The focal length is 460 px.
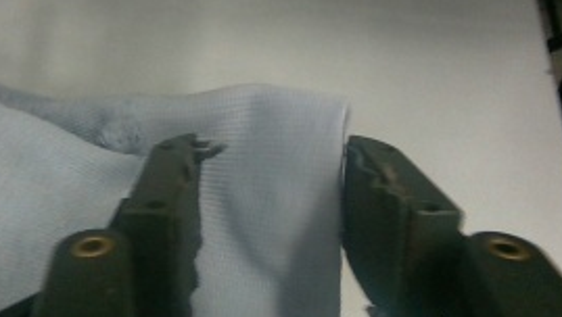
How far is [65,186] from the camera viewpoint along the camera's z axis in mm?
124

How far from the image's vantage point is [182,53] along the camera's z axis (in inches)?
6.61

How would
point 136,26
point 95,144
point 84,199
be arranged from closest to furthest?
point 84,199, point 95,144, point 136,26

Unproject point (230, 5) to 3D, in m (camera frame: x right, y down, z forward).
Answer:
(-0.020, -0.060, 0.177)

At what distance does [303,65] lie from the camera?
6.65 inches

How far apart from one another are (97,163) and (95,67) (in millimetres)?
49

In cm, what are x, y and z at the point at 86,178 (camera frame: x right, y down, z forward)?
(-5.7, 0.6, 12.8)

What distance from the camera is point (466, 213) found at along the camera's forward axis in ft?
0.50

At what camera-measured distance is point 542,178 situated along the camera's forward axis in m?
0.16

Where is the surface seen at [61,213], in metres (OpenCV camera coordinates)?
(-0.061, 0.015, 0.119)

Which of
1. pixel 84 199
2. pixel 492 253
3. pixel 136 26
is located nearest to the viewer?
pixel 492 253

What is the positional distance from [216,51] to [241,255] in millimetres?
86

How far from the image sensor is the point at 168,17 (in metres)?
0.17

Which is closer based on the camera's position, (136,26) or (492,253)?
(492,253)

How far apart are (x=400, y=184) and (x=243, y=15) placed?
11.5 centimetres

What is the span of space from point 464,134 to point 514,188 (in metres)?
0.02

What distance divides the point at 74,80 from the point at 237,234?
9.3cm

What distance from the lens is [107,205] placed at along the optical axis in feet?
0.41

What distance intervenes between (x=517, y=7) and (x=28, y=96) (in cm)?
18.8

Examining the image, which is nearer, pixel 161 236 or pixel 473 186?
pixel 161 236

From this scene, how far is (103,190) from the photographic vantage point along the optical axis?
0.418ft

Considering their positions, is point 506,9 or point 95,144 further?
point 506,9

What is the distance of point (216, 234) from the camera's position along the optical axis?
0.12 meters
